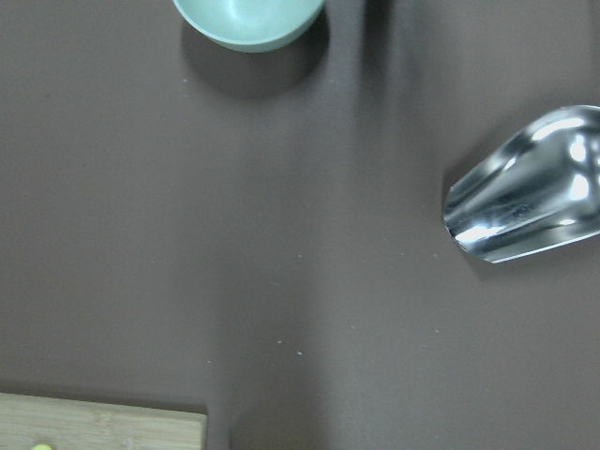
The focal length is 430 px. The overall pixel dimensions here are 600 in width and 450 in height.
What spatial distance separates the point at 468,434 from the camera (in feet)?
1.175

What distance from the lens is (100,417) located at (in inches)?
14.42

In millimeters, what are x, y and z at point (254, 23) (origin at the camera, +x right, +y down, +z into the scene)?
(-42, -178, 387)

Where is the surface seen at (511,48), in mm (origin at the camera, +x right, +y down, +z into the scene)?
(181, -151, 373)

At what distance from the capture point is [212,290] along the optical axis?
0.381 metres

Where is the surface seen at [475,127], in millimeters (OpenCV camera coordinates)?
(150, -83, 371)

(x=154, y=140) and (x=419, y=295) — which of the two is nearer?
(x=419, y=295)

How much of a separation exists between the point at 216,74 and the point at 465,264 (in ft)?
0.904

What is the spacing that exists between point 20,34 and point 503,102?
1.473ft

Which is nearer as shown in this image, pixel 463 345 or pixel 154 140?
pixel 463 345

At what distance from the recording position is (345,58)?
15.11 inches

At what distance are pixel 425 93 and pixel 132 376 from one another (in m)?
0.357

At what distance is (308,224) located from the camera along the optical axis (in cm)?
37.8

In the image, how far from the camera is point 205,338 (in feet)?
1.244

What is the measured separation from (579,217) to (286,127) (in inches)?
9.73

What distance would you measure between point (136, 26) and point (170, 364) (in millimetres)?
309

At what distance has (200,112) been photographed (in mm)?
391

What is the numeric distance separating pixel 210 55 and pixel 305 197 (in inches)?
6.14

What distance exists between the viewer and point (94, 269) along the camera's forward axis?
1.281 feet

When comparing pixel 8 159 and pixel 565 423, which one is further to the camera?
pixel 8 159

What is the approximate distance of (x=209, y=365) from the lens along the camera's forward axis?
1.239 feet
